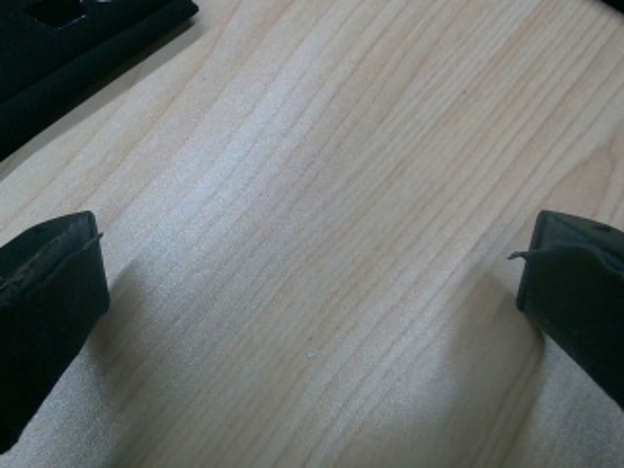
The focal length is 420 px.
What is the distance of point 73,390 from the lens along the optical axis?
88 mm

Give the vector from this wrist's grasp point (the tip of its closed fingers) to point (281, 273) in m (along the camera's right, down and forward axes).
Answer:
(-0.009, 0.008, -0.010)

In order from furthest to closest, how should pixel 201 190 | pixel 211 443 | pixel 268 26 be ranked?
pixel 268 26 → pixel 201 190 → pixel 211 443

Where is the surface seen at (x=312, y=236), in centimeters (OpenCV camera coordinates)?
(0.0, 0.1, 10.6)

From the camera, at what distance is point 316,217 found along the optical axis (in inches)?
4.27

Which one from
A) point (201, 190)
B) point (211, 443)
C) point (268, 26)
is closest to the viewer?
point (211, 443)

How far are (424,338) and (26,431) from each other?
89 millimetres

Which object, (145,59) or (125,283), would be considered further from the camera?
(145,59)

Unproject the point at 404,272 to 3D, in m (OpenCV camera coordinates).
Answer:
(0.022, 0.009, 0.105)

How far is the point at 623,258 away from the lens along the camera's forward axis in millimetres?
68

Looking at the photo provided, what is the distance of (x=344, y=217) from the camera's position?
0.11 m

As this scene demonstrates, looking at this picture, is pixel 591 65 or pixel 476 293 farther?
pixel 591 65

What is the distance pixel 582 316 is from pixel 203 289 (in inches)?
2.96

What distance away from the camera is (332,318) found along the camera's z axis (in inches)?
3.91

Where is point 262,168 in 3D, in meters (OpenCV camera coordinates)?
(-0.013, -0.017, 0.112)

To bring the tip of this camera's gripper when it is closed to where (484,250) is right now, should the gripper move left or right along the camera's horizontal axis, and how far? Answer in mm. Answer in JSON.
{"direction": "right", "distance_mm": 41}

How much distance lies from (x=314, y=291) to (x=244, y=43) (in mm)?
79

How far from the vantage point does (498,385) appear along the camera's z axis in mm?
97

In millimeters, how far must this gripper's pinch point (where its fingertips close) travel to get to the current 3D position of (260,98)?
45

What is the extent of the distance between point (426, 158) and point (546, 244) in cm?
4.3

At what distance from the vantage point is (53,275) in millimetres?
64

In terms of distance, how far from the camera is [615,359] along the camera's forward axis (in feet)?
0.23

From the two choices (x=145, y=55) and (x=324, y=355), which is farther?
(x=145, y=55)

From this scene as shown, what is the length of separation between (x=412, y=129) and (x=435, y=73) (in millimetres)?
22

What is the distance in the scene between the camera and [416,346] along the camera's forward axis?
0.324 feet

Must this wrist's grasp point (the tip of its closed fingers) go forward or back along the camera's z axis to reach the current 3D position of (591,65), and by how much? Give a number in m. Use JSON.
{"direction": "forward", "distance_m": 0.024}
